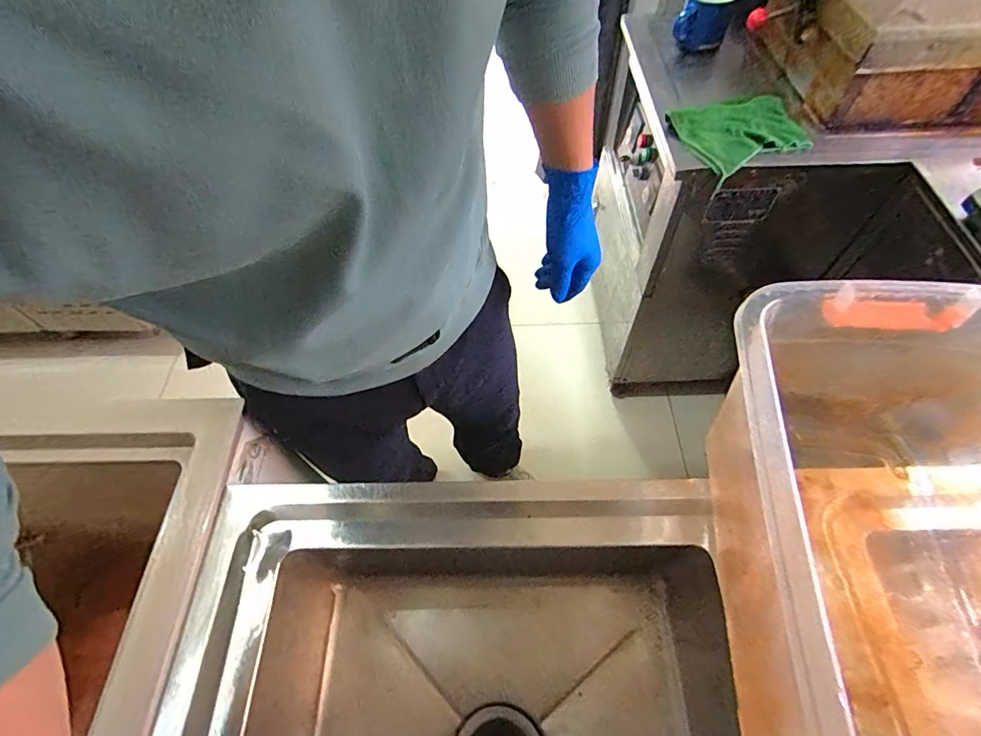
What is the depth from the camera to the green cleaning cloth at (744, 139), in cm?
80.3
